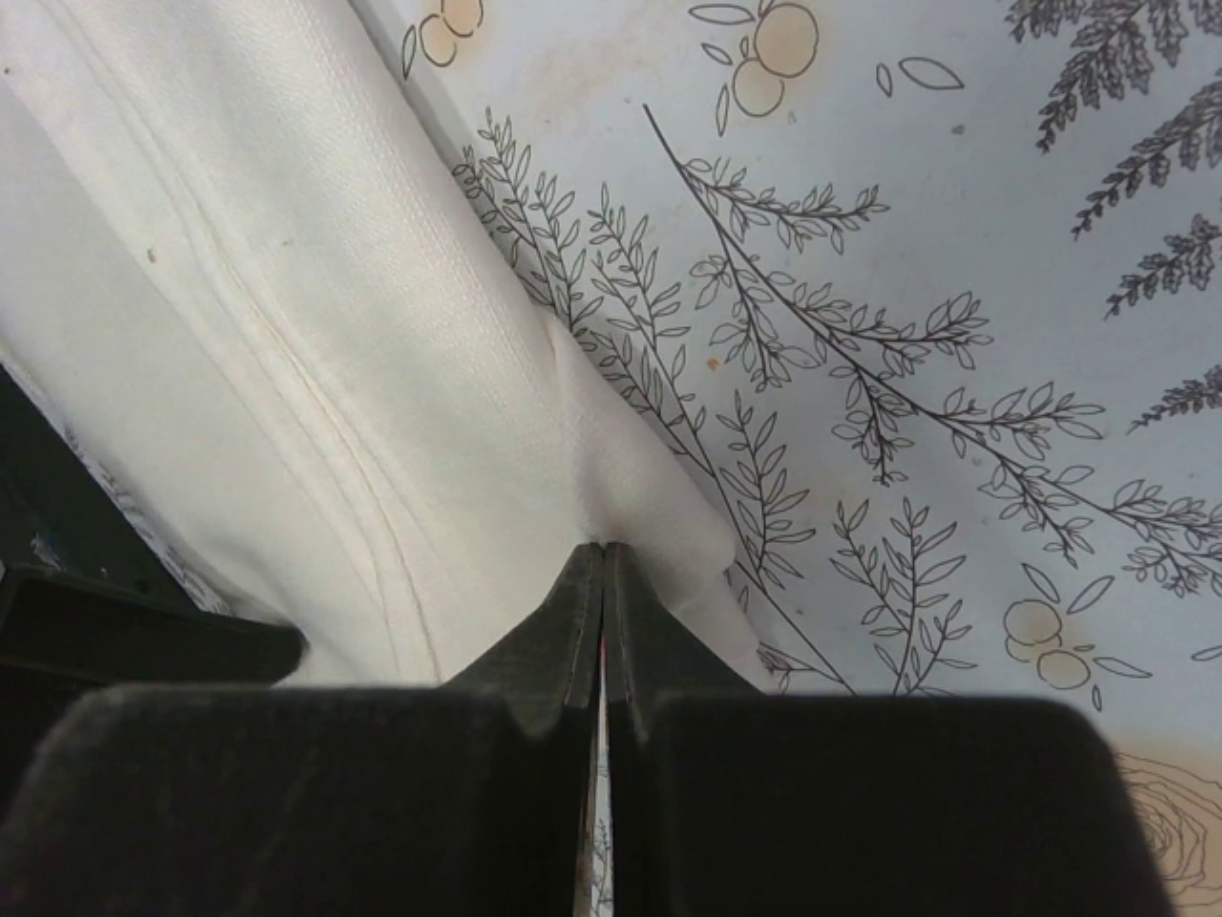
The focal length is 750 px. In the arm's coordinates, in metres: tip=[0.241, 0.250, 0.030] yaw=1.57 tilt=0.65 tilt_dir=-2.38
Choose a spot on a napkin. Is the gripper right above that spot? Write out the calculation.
Napkin: at (501, 421)
Where the gripper would land: (642, 526)
Offset right in the picture ≈ -0.025 m
Offset up in the picture ≈ 0.024 m
Picture right, in the arm's axes = (cos(yaw), sin(yaw)) = (cos(1.57), sin(1.57)) = (0.001, 1.000)
Picture up, in the arm's axes = (-sin(yaw), cos(yaw)) = (-1.000, 0.001)
Move = offset right × picture right + offset up × picture up = -0.025 × (0.001, 1.000) + 0.024 × (-1.000, 0.001) = (-0.024, -0.025) m
New position = tip + move = (0.241, 0.250) + (-0.024, -0.025) = (0.217, 0.225) m
Distance to move = √((-0.024)² + (-0.025)²) = 0.035 m
Lined up (within 0.02 m)? 0.035 ≥ 0.02, so no
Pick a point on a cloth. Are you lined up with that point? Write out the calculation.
Cloth: at (287, 344)
Where the gripper would land: (642, 526)
Offset right in the picture ≈ -0.089 m
Offset up in the picture ≈ 0.032 m
Picture right, in the arm's axes = (cos(yaw), sin(yaw)) = (cos(1.57), sin(1.57)) = (0.001, 1.000)
Picture up, in the arm's axes = (-sin(yaw), cos(yaw)) = (-1.000, 0.001)
Move = offset right × picture right + offset up × picture up = -0.089 × (0.001, 1.000) + 0.032 × (-1.000, 0.001) = (-0.032, -0.089) m
New position = tip + move = (0.241, 0.250) + (-0.032, -0.089) = (0.209, 0.161) m
Distance to move = √((-0.032)² + (-0.089)²) = 0.095 m
Lined up (within 0.02 m)? 0.095 ≥ 0.02, so no
